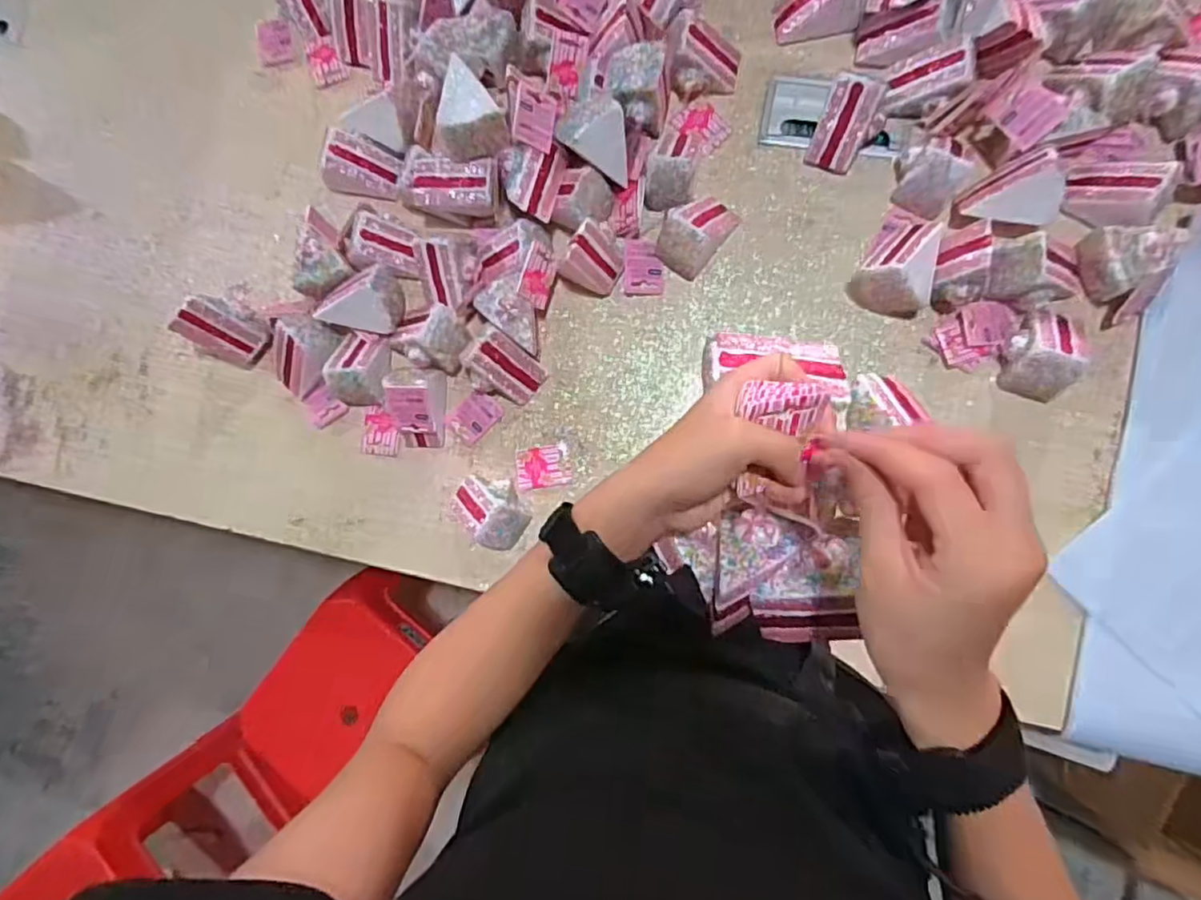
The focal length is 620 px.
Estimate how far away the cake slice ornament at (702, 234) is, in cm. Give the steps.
Endpoints: (718, 201), (666, 267)
Real size ≈ 8.9 cm
Apparent size = sqrt((718 - 666)^2 + (267 - 201)^2) = 84 px
Depth = focal length * real size / apparent size = 620 * 8.9 / 84 = 65.7 cm
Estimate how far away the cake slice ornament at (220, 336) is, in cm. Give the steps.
Endpoints: (176, 311), (268, 349)
Real size ≈ 11.2 cm
Apparent size = sqrt((268 - 176)^2 + (349 - 311)^2) = 100 px
Depth = focal length * real size / apparent size = 620 * 11.2 / 100 = 69.4 cm
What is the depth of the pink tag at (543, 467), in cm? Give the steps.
Endpoints: (515, 467), (572, 467)
Real size ≈ 6.3 cm
Apparent size = 572 - 515 = 57 px
Depth = focal length * real size / apparent size = 620 * 6.3 / 57 = 68.5 cm
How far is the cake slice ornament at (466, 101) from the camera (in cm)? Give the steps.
Endpoints: (455, 54), (455, 161)
Real size ≈ 10.8 cm
Apparent size = 161 - 54 = 107 px
Depth = focal length * real size / apparent size = 620 * 10.8 / 107 = 62.6 cm
